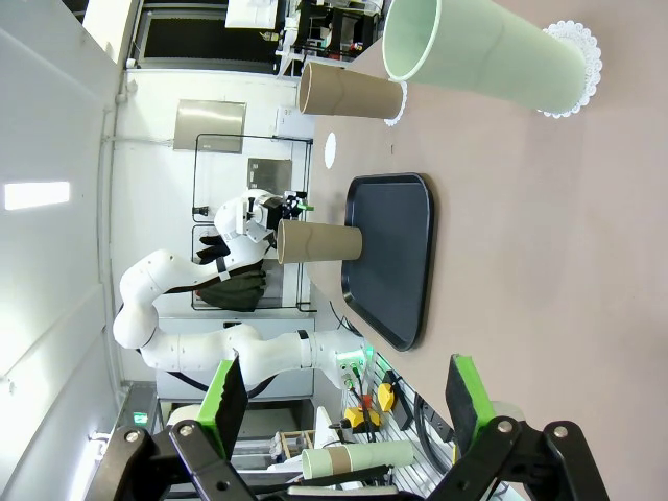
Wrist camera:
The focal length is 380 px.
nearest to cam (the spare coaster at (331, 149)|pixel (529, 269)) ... pixel (529, 269)
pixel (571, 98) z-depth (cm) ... 25.2
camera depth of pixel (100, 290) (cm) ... 363.4
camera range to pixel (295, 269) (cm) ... 458.3
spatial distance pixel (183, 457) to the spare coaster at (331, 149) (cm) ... 93.5
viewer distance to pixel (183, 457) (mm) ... 90
